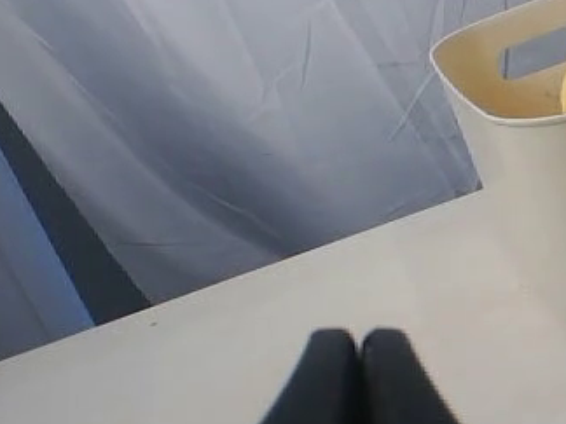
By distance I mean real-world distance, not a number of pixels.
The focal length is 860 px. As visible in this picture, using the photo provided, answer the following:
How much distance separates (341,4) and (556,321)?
1.331 feet

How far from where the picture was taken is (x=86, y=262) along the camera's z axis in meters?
1.06

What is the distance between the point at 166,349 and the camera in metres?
0.66

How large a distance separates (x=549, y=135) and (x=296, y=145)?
48.9 cm

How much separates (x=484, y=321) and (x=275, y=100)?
39.5cm

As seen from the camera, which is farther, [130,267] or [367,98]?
[130,267]

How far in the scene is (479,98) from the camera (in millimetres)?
614

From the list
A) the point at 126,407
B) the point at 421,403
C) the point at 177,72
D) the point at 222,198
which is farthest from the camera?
the point at 222,198

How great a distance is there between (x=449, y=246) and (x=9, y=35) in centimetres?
51.4

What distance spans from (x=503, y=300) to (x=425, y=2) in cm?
35.3

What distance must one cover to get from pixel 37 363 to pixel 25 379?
21 millimetres

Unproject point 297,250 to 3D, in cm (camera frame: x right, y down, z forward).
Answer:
(1.7, 4.4, 99.8)

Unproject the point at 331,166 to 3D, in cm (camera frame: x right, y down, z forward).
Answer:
(4.9, -4.7, 88.1)

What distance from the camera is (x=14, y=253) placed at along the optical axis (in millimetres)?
1107

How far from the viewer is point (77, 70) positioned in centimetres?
89.5

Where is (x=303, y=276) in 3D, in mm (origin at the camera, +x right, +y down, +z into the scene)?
(16, 51, 680)

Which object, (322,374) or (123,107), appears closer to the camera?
(322,374)

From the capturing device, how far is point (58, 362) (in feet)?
2.33

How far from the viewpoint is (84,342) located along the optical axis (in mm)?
723

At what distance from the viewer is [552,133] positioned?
396 millimetres

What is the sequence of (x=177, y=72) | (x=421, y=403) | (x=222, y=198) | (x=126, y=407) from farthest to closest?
1. (x=222, y=198)
2. (x=177, y=72)
3. (x=126, y=407)
4. (x=421, y=403)

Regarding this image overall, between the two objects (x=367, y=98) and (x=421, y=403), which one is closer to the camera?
(x=421, y=403)

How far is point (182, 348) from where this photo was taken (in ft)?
2.13
